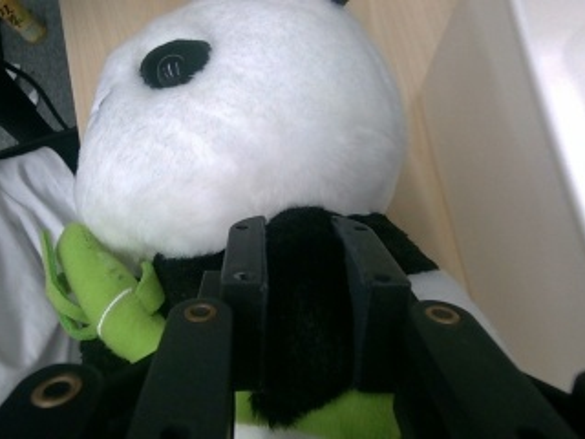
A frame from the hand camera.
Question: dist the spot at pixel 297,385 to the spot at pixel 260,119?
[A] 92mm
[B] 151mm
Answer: [A] 92mm

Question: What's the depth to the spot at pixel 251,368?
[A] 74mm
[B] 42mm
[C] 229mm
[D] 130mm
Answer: [A] 74mm

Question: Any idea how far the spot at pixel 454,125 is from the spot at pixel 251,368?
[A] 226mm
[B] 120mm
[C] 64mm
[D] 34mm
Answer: [A] 226mm

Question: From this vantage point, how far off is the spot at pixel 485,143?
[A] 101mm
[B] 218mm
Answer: [B] 218mm

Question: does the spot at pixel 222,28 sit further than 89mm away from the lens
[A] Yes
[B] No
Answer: [A] Yes

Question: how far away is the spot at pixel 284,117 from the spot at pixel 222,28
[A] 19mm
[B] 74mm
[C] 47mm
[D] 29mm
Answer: [C] 47mm

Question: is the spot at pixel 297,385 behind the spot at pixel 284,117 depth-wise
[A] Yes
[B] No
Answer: [B] No

